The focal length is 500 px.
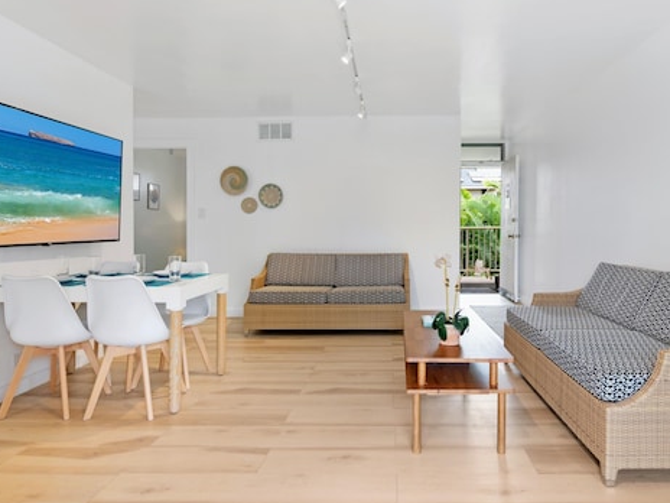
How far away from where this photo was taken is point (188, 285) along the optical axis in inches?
127

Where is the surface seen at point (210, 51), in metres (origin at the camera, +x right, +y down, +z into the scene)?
(-0.96, -1.56, 4.02)

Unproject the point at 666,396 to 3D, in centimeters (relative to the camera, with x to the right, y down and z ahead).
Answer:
(140, 61, 201)

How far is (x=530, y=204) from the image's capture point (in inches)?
259

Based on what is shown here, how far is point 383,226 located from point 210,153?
7.68ft

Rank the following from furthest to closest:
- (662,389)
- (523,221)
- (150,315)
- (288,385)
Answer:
(523,221) → (288,385) → (150,315) → (662,389)

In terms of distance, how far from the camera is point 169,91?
5225 millimetres

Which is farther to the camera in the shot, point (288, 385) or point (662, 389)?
point (288, 385)

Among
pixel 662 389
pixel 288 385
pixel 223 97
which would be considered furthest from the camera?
pixel 223 97

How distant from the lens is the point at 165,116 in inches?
251

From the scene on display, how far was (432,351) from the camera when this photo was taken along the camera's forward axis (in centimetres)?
259

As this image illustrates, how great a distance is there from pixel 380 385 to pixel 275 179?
3.51 m

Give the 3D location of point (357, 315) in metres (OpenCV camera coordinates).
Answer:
(0.24, 0.66, 5.20)

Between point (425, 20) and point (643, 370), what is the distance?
2493mm

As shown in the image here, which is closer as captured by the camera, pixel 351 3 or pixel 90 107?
pixel 351 3

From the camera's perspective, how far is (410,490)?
6.87ft

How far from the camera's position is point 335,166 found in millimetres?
6257

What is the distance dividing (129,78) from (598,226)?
14.5ft

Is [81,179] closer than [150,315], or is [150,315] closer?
[150,315]

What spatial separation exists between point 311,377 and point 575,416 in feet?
6.40

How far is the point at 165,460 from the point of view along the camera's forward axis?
2487mm

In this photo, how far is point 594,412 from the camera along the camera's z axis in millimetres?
2134

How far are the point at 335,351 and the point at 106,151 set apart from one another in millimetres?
2496
